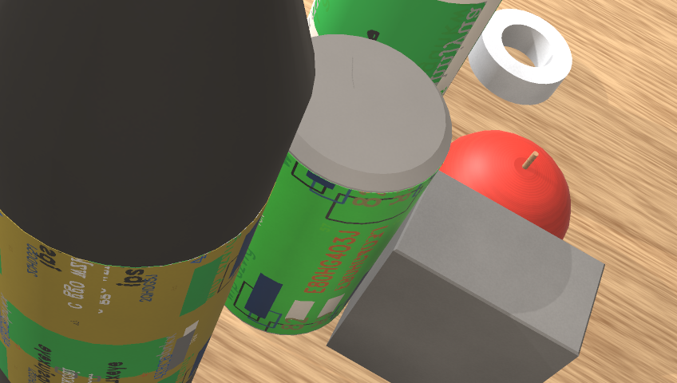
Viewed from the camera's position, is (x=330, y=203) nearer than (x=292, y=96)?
No

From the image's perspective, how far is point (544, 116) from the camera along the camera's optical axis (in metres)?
0.48

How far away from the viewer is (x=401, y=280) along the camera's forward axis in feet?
1.01

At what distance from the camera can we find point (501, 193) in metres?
0.36

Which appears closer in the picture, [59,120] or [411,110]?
[59,120]

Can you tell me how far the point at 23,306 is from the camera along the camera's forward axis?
22.5 centimetres

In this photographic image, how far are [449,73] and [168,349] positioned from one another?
230 millimetres

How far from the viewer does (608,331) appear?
414 mm

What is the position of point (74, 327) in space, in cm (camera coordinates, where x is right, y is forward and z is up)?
(-6.9, 22.3, -3.6)

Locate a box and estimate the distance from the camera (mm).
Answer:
(469, 296), 298 mm

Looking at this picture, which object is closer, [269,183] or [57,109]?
[57,109]

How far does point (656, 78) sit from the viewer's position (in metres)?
0.53

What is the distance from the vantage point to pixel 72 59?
15.3 centimetres

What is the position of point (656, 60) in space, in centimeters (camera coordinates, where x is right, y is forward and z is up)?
(20.2, 54.1, 8.3)

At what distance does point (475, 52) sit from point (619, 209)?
11.8 cm

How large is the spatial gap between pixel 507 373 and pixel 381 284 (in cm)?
5.9

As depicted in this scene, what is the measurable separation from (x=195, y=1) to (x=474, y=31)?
0.27 metres

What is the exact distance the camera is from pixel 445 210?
1.027 feet
